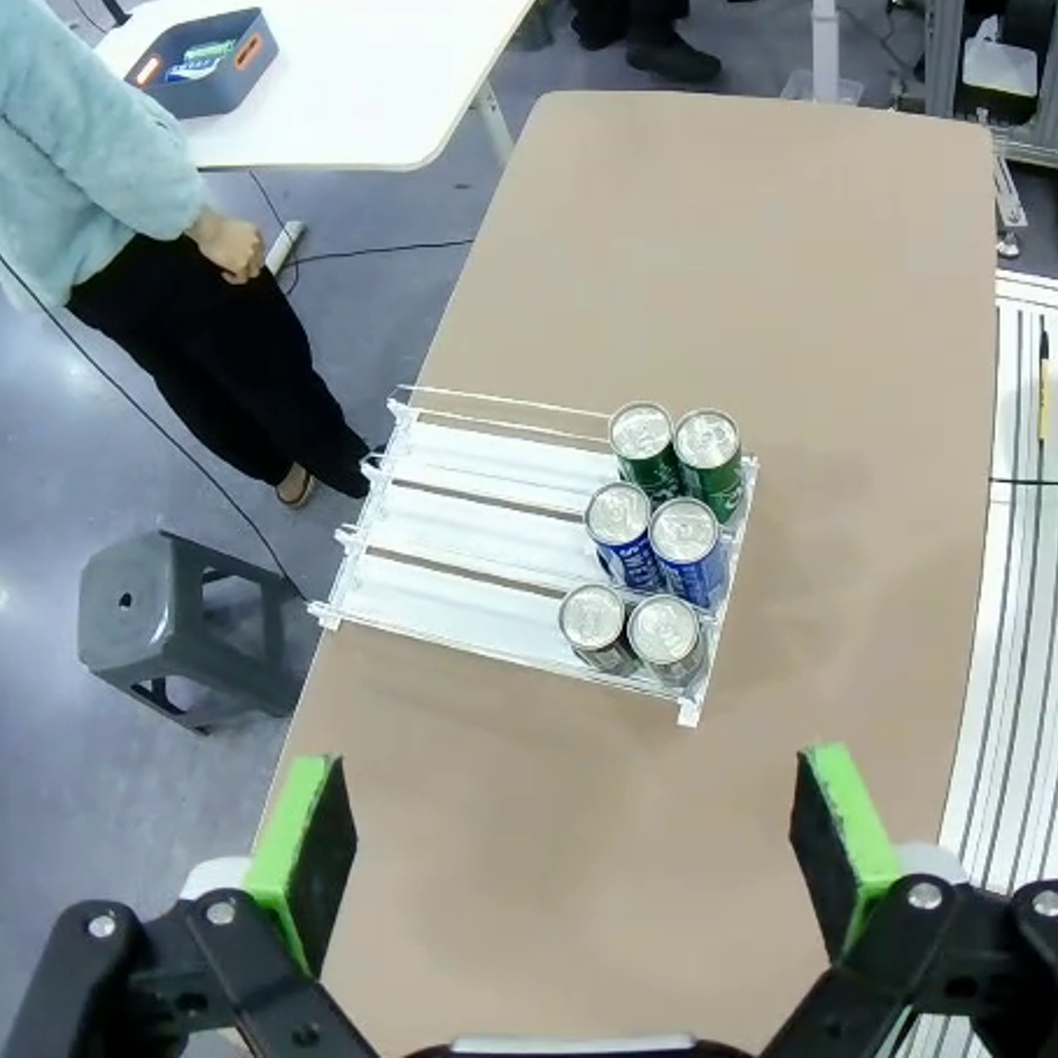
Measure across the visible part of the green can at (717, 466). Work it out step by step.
Real size: about 4.3 cm
Opposite edges: (684, 470), (739, 464)
Size in the image = sqrt((739 - 684)^2 + (470 - 464)^2) = 55 px
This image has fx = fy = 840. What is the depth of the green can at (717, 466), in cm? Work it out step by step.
Distance from the camera = focal length * real size / size in the image = 840 * 4.3 / 55 = 65.7 cm
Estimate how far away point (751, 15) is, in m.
2.370
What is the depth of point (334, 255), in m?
2.266
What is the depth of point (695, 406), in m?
0.811
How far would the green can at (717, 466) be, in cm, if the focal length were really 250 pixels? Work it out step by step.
Distance from the camera = focal length * real size / size in the image = 250 * 4.3 / 55 = 19.5 cm
